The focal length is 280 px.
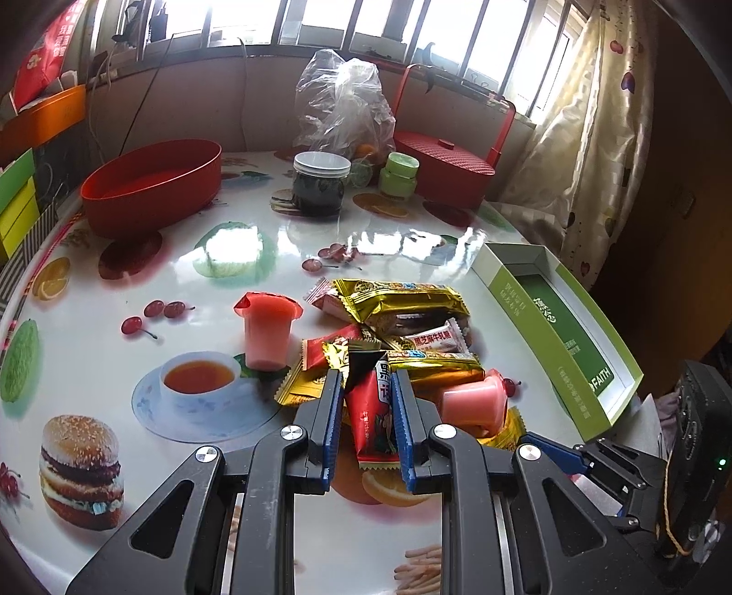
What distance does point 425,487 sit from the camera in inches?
2.55

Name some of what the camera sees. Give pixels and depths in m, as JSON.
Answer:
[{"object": "red packet", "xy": [372, 412], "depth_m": 0.104}]

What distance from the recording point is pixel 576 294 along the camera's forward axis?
31.2 cm

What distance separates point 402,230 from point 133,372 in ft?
1.059

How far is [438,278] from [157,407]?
280 mm

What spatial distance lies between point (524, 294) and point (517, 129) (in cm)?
66.0

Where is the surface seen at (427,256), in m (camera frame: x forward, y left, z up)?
(0.314, -0.073, 0.058)

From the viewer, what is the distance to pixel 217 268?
0.232 m

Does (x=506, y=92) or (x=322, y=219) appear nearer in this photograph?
(x=322, y=219)

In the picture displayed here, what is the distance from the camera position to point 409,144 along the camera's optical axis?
0.410 metres

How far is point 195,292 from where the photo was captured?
0.208 m

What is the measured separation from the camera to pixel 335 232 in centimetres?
30.7

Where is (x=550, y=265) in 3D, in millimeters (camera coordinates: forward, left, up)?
(346, -275, 61)

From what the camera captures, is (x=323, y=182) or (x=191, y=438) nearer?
(x=191, y=438)

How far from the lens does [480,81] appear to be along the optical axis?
0.486 m

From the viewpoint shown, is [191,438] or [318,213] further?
[318,213]

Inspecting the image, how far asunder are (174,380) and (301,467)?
0.142m

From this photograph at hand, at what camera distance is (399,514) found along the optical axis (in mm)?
134
